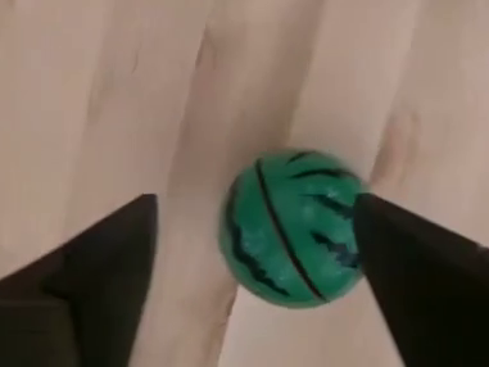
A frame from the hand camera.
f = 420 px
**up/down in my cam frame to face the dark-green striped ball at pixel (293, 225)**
Down

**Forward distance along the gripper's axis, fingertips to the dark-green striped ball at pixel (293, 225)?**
1.0 inches

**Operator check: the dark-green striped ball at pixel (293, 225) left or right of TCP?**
Right

